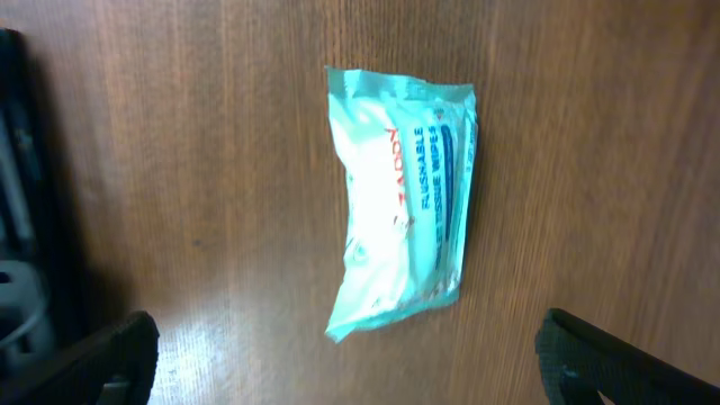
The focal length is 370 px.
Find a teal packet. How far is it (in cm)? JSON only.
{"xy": [403, 118], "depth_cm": 14.9}
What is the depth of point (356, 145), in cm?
14.9
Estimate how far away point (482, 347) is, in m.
0.224
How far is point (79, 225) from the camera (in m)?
0.195
